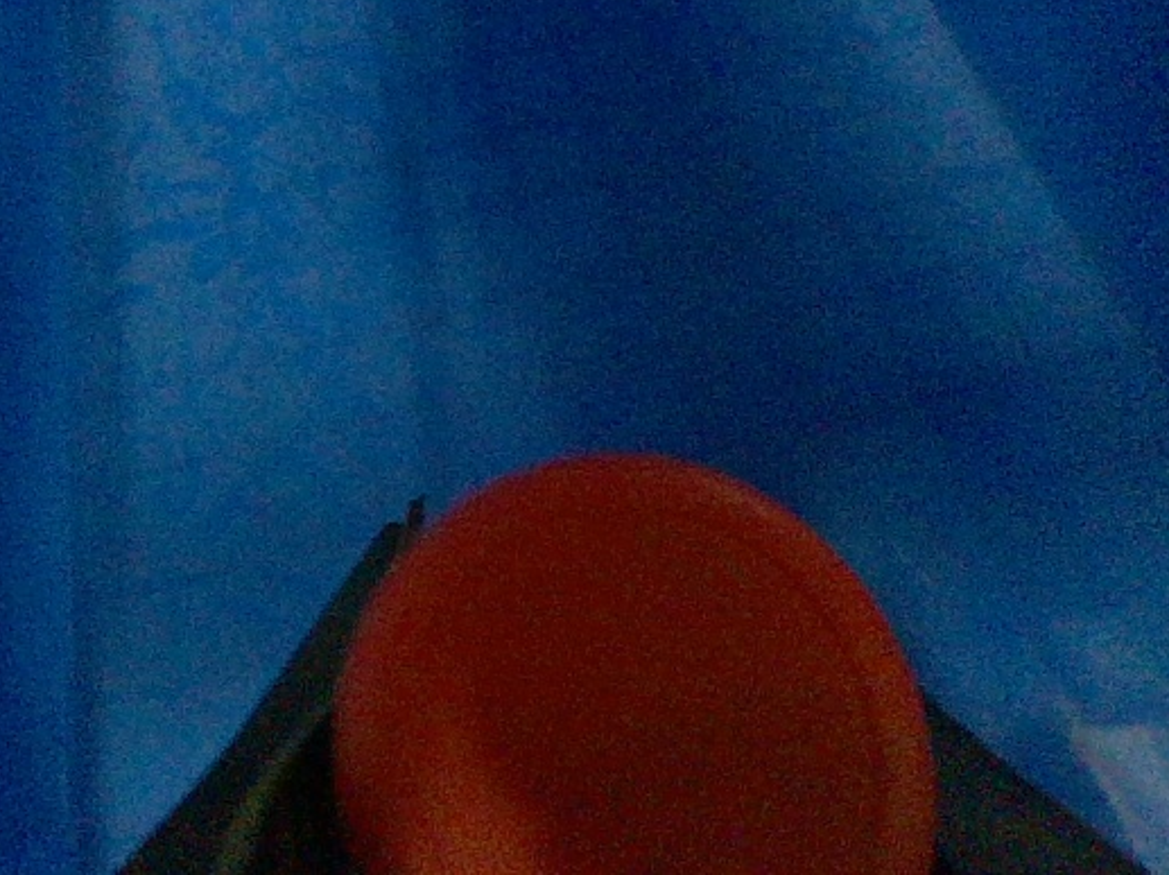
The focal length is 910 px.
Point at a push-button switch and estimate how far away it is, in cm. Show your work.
Position in the image: (636, 683)
Endpoints: (347, 664), (907, 664)
Apparent span = 907 − 347 = 560 px
Physical span ≈ 3.9 cm
Depth = focal length × physical span / apparent span = 910 × 3.9 / 560 = 6.3 cm
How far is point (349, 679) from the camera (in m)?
0.064
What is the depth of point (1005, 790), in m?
0.064
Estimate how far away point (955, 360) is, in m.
0.267
